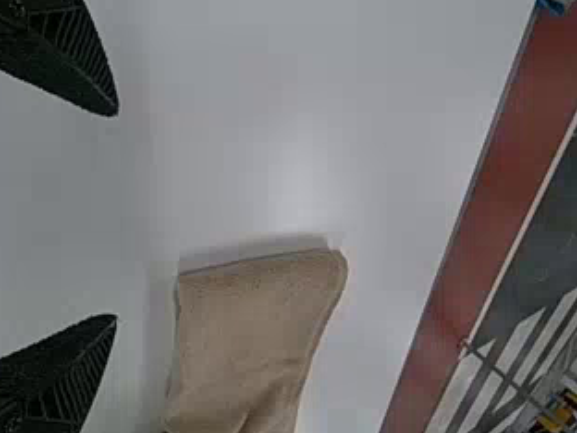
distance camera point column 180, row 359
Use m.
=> 0.36m
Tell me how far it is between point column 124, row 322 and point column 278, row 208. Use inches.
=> 6in
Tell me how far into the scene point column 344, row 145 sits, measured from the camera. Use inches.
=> 14in
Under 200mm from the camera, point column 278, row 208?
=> No
